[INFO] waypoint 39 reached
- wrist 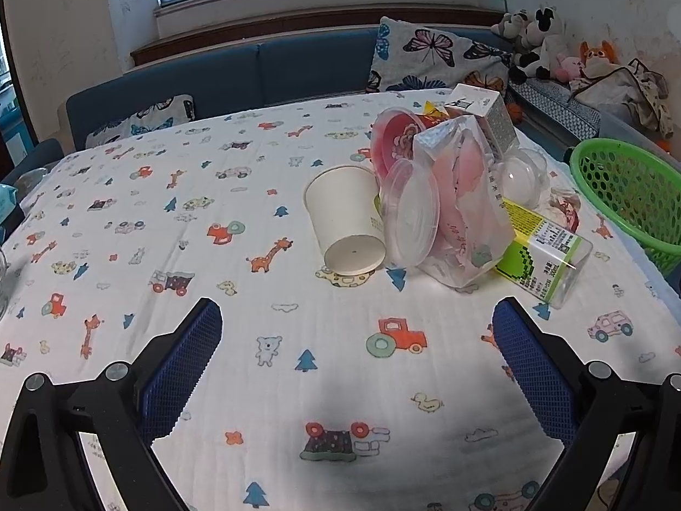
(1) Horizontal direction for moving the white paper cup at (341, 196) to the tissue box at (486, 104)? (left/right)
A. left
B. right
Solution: B. right
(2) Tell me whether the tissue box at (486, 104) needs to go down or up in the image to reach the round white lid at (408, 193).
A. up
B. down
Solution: B. down
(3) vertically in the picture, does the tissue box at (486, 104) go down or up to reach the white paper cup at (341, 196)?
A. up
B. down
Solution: B. down
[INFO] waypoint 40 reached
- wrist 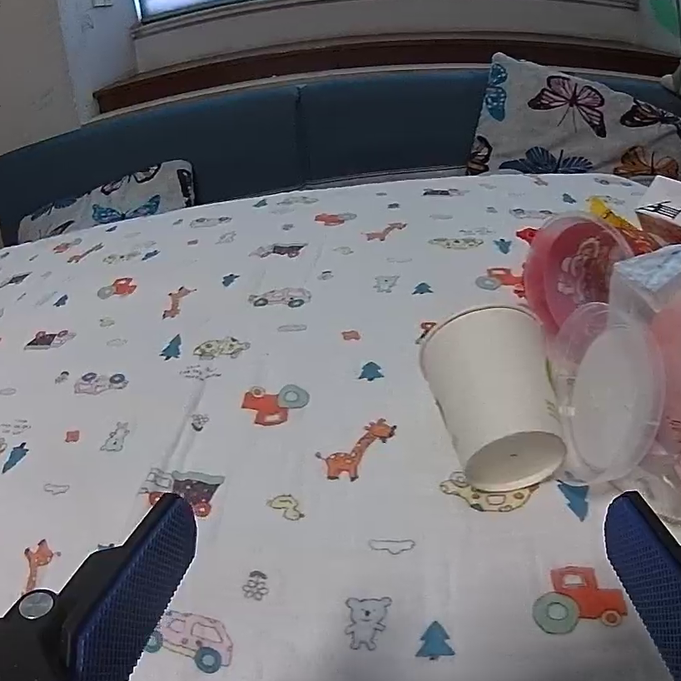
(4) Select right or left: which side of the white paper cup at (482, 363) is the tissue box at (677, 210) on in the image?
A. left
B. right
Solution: B. right
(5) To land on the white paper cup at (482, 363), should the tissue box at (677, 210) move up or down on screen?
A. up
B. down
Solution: B. down
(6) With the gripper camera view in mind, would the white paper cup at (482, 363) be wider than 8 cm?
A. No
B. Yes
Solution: A. No
